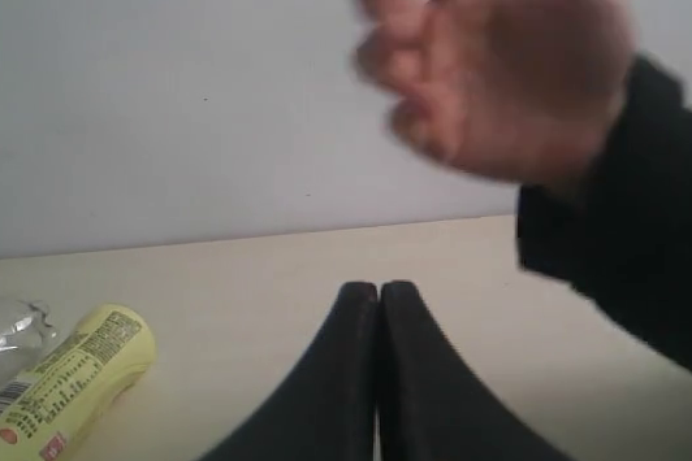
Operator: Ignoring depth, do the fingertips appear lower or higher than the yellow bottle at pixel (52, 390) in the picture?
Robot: Higher.
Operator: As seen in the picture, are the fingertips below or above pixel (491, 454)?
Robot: Above.
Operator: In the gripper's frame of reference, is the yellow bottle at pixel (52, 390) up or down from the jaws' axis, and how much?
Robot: Down by 21.4 centimeters.
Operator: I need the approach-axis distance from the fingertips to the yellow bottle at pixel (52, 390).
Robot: 23.5 centimeters.
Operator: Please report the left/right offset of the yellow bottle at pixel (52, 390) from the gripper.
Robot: Left by 20.4 centimeters.
